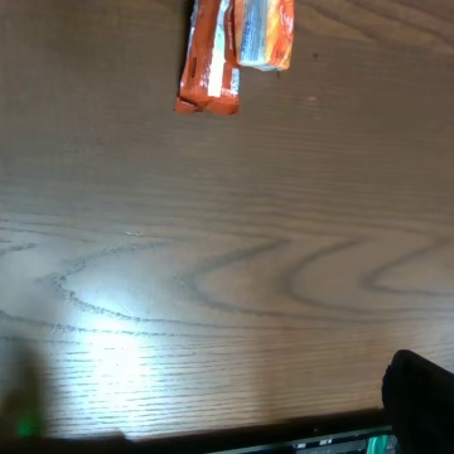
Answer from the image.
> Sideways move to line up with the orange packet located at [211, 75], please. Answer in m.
0.018 m right
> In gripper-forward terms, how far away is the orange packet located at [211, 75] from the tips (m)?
0.255 m
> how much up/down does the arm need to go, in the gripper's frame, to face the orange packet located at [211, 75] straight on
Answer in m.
0.040 m up
